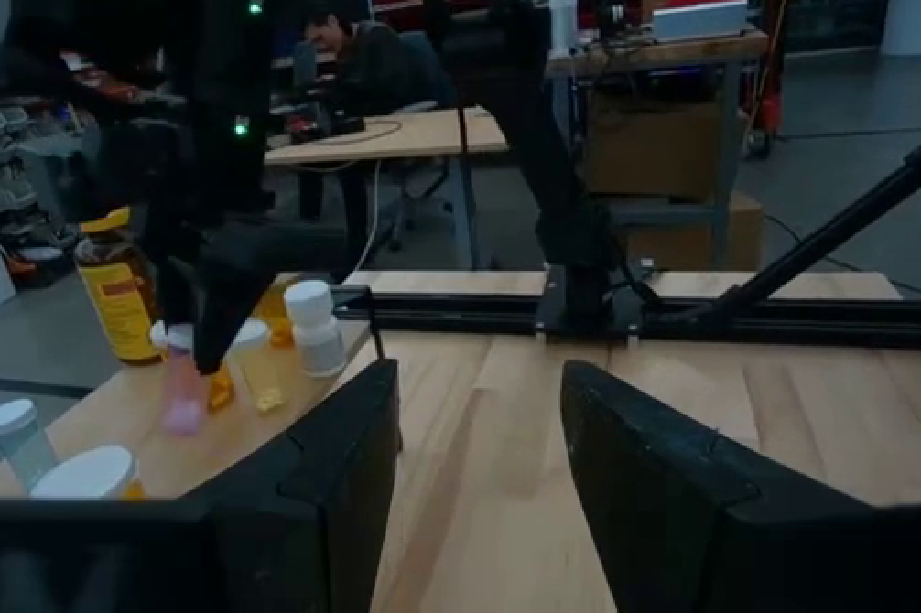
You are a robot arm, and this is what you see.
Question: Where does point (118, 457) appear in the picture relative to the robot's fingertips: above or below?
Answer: Below.

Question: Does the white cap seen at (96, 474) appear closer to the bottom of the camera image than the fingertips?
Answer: Yes.

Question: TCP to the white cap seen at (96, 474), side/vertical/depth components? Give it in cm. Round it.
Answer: 17 cm left, then 12 cm down, then 14 cm forward.

